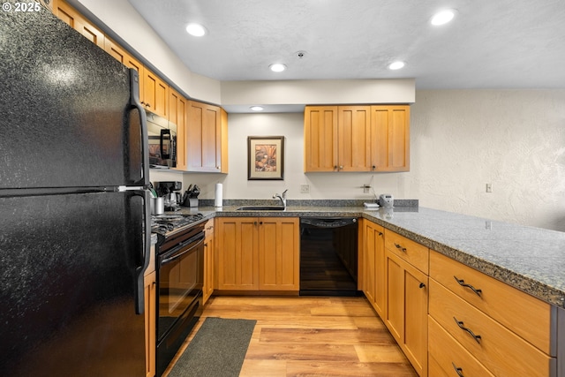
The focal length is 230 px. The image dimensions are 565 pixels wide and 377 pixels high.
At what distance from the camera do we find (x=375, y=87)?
2727 millimetres

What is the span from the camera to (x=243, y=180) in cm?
315

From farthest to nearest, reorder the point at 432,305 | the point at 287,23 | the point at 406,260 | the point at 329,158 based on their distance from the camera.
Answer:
the point at 329,158 > the point at 287,23 > the point at 406,260 > the point at 432,305

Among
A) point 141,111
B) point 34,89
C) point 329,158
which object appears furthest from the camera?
point 329,158

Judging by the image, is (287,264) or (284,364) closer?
(284,364)

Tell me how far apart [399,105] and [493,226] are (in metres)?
1.77

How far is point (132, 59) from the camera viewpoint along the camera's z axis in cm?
174

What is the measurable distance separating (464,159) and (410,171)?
0.71 metres

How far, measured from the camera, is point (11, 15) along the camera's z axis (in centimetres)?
50

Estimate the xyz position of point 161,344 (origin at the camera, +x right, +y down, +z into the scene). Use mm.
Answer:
(-751, 967, 1444)

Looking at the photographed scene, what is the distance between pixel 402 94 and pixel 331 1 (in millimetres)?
1556

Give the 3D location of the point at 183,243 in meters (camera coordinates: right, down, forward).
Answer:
(-0.72, 0.40, 1.69)

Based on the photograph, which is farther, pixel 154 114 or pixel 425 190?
pixel 425 190

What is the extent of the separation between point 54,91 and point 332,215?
2239 mm

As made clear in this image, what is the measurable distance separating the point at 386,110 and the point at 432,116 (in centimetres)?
78

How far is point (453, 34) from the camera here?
6.30ft

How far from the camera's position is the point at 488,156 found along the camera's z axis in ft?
9.93

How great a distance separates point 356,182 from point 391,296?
161 centimetres

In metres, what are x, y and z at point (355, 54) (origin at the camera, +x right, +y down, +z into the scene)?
(0.69, -1.28, 2.23)

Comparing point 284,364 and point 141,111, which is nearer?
point 141,111

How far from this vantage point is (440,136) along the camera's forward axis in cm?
304

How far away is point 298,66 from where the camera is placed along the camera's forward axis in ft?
8.05

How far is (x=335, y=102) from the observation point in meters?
2.76
